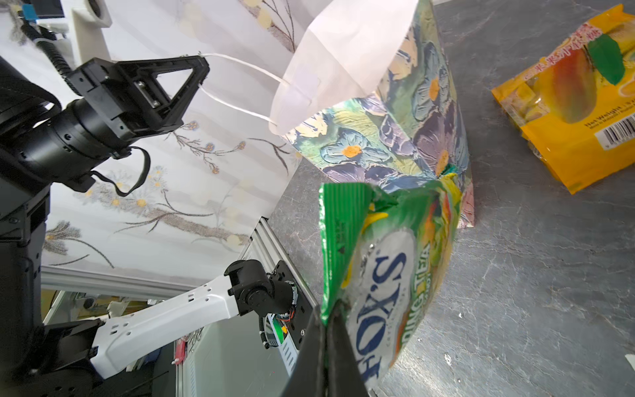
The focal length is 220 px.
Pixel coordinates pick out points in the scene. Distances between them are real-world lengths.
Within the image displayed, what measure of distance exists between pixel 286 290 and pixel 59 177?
1.258 ft

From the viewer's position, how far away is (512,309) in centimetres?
26.1

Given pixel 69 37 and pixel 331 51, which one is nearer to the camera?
pixel 69 37

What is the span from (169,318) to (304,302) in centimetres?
24.1

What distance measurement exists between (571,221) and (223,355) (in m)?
0.786

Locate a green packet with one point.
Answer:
(395, 261)

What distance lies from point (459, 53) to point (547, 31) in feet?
0.424

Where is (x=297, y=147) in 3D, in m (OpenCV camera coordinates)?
(-0.026, -0.044, 0.232)

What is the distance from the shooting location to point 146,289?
25.02 inches

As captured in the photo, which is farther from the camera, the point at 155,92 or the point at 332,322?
the point at 155,92

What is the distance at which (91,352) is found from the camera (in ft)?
1.023

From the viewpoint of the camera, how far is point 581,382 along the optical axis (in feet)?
0.691

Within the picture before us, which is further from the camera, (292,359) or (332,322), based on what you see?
(292,359)

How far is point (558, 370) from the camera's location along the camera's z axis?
0.729 feet

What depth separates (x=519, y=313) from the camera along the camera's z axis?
256mm

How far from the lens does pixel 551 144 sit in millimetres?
242

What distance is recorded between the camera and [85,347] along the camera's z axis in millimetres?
322

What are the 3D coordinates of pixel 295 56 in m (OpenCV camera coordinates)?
(-0.036, -0.168, 0.297)
